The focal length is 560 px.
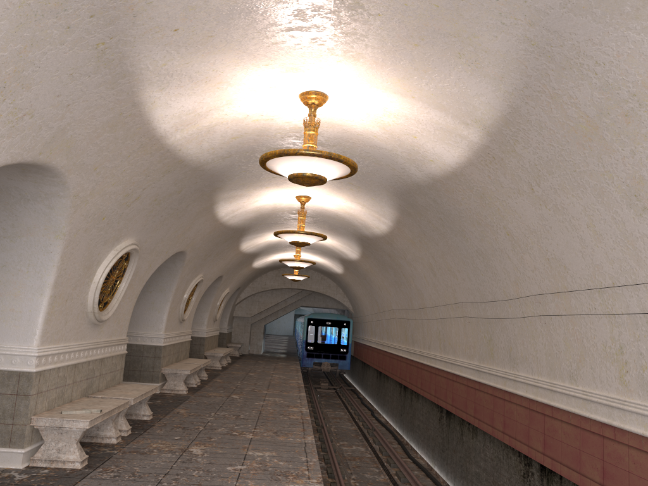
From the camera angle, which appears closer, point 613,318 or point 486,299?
point 613,318

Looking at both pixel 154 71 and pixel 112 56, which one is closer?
pixel 112 56

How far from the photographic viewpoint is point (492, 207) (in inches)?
251

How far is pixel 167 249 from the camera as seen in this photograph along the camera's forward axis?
962 centimetres

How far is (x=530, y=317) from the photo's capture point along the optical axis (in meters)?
6.64

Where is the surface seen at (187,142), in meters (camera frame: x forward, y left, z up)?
(6.36, 1.55, 1.14)

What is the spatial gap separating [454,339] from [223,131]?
18.6 ft

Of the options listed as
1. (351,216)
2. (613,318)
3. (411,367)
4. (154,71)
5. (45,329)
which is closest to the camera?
(154,71)

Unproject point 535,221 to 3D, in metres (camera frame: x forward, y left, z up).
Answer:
(5.67, -2.14, 0.22)

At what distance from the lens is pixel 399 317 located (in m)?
14.6

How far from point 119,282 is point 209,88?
392 centimetres

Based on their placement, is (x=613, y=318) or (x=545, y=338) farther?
(x=545, y=338)

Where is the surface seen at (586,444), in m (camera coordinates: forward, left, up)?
(5.41, -2.53, -1.94)

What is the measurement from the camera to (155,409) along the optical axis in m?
9.74

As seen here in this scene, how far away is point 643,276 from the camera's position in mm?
4395

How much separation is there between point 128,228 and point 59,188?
208cm

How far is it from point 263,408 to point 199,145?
5935 mm

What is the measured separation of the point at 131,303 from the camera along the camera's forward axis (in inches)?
359

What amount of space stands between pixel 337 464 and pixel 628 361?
646 centimetres

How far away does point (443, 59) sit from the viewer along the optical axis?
4.50m

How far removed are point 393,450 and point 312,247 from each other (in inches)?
292

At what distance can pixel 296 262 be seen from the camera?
48.8ft

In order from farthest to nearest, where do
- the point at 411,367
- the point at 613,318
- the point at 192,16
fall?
1. the point at 411,367
2. the point at 613,318
3. the point at 192,16
